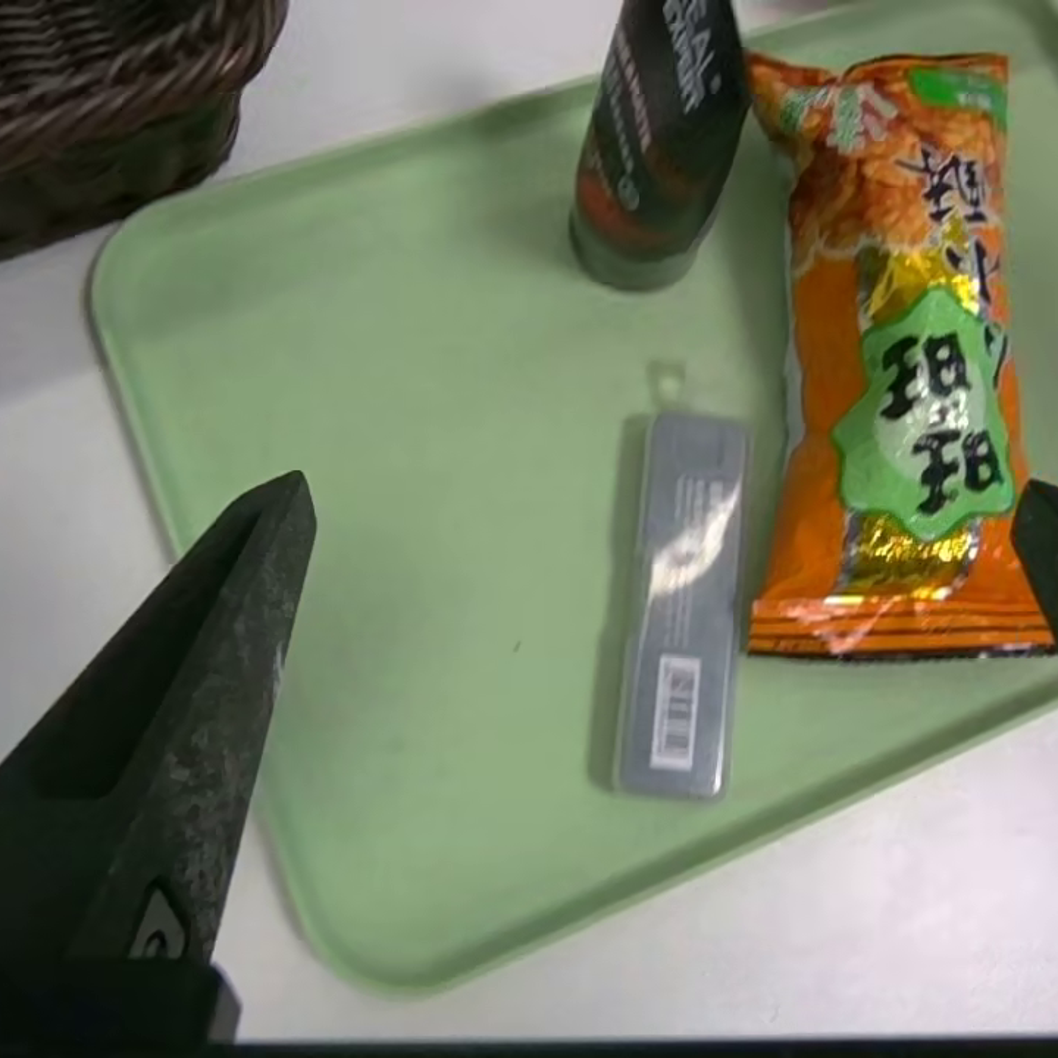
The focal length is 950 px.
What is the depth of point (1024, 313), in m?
0.356
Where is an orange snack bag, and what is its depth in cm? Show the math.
Location: (895, 570)
Opposite edges: (901, 56), (901, 656)
Size in pixels = 656 − 56 = 600 px
Physical size ≈ 19.7 cm
Distance = focal length × physical size / size in pixels = 950 × 19.7 / 600 = 31.2 cm
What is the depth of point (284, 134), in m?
0.342
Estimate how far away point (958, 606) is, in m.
0.297
